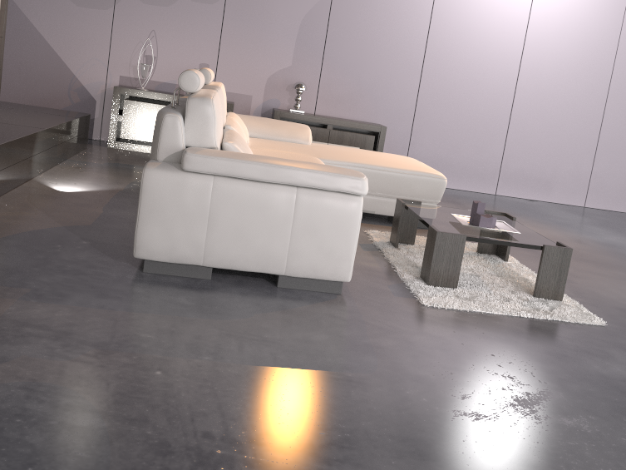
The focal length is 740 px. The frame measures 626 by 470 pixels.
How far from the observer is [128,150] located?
6.68 m

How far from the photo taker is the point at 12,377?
6.66 ft

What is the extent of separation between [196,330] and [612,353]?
1679mm

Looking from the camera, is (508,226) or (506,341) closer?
(506,341)

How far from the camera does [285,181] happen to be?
3.06m

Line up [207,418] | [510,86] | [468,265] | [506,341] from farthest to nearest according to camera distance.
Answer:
[510,86], [468,265], [506,341], [207,418]

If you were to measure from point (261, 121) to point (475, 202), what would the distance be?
2166 millimetres

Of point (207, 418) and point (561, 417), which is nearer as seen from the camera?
point (207, 418)

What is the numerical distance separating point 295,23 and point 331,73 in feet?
1.93

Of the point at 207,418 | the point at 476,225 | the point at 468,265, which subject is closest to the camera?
the point at 207,418

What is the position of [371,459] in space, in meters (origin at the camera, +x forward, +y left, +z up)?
(1.87, -0.15, -0.56)

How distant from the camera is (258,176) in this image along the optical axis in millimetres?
3048

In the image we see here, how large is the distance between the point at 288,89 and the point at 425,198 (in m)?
2.62

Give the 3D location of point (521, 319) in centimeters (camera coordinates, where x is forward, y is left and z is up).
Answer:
(326, -93, -38)

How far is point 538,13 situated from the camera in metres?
7.21

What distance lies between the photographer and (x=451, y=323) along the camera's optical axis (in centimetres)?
307

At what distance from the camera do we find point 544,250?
357cm

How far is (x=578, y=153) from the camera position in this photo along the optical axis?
7587 mm

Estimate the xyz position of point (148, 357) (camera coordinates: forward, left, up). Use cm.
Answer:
(229, 50, -37)

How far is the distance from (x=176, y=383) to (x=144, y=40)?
541cm

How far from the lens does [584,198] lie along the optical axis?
7703 mm

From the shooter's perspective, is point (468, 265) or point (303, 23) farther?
point (303, 23)

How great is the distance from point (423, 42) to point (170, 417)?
5.93 m
